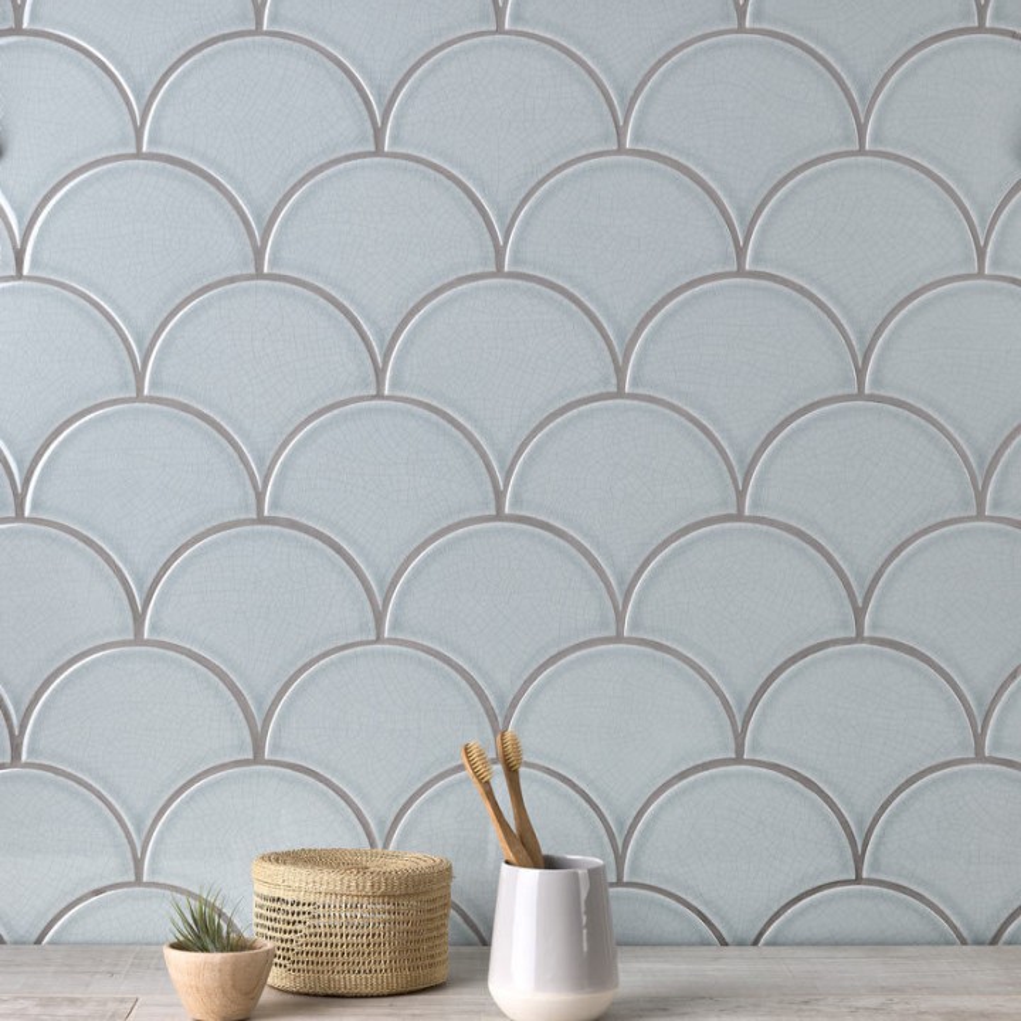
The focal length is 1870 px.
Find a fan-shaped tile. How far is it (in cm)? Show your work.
Position in the image: (861, 481)
Opposite edges: (753, 481), (969, 481)
Span in pixels = 969 - 753 = 216 px
Actual span ≈ 16.7 cm
Depth = focal length * actual span / span in pixels = 1870 * 16.7 / 216 = 144.6 cm
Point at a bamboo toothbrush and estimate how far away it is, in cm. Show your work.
Position in the image: (516, 794)
Opposite edges: (504, 731), (536, 867)
Span in pixels = sqrt((536 - 504)^2 + (867 - 731)^2) = 140 px
Actual span ≈ 10.1 cm
Depth = focal length * actual span / span in pixels = 1870 * 10.1 / 140 = 134.9 cm
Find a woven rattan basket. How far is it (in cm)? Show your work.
Position in the image: (353, 919)
Opposite edges: (255, 911), (447, 928)
Span in pixels = sqrt((447 - 255)^2 + (928 - 911)^2) = 193 px
Actual span ≈ 13.7 cm
Depth = focal length * actual span / span in pixels = 1870 * 13.7 / 193 = 132.7 cm
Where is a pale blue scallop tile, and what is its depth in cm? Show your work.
Position in the image: (138, 728)
Opposite edges: (24, 733), (246, 725)
Span in pixels = sqrt((246 - 24)^2 + (733 - 725)^2) = 222 px
Actual span ≈ 17.0 cm
Depth = focal length * actual span / span in pixels = 1870 * 17.0 / 222 = 143.2 cm
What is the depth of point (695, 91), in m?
1.451
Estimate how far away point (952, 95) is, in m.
1.456
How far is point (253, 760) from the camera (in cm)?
143.7
